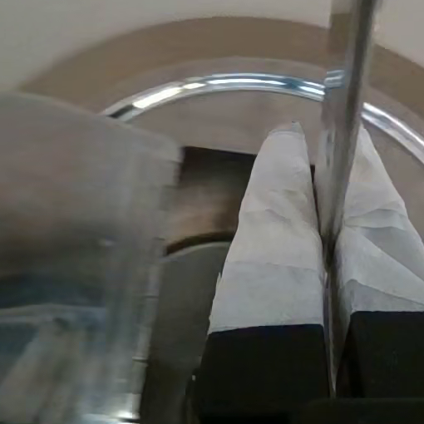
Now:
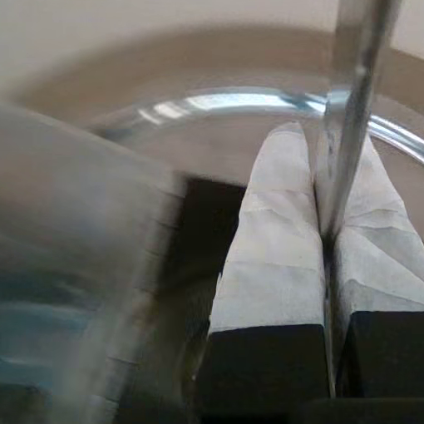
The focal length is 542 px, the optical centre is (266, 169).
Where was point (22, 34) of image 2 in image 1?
[22, 31]
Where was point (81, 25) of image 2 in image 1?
[75, 21]
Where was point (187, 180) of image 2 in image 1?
[185, 148]
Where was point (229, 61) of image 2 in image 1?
[209, 48]
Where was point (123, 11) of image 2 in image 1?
[110, 7]
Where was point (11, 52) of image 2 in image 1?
[14, 48]
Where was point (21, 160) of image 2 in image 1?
[57, 138]
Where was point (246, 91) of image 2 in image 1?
[227, 72]
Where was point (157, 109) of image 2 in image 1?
[158, 88]
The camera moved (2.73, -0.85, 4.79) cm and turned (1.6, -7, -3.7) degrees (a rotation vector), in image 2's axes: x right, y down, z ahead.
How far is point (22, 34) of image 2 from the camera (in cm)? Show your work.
Match in image 1: (22, 31)
Lens distortion: small
With the camera's turn undone = (22, 31) rotated by (-1.6, 7, 3.7) degrees = (107, 40)
Disparity in x = 107 - 22 = 85 px
Pixels from centre = 107 - 266 = -159 px
Depth = (focal length * move right - pixels from centre * move ahead) / disparity = (542 * 2.73 - (-159) * 4.79) / 85 = (1479.66 - (-761.61)) / 85 = 2241.27 / 85 = 26.4 cm
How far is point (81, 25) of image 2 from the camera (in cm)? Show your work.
Match in image 1: (75, 21)
Lens distortion: small
With the camera's turn undone = (75, 21) rotated by (-1.6, 7, 3.7) degrees = (157, 32)
Disparity in x = 157 - 81 = 76 px
Pixels from centre = 157 - 266 = -109 px
Depth = (focal length * move right - pixels from centre * move ahead) / disparity = (542 * 2.73 - (-109) * 4.79) / 76 = (1479.66 - (-522.11)) / 76 = 2001.77 / 76 = 26.3 cm
